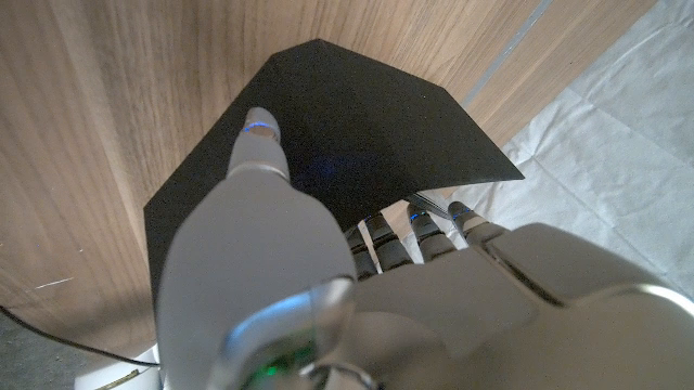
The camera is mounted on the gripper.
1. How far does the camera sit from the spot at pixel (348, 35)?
about 0.175 m
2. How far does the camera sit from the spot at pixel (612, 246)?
about 0.409 m
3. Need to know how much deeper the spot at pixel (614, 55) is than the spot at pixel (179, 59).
about 0.242 m
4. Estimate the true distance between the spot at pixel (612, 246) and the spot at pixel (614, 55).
about 0.286 m
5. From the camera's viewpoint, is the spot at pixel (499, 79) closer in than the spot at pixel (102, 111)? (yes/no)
no
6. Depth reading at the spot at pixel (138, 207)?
about 0.208 m
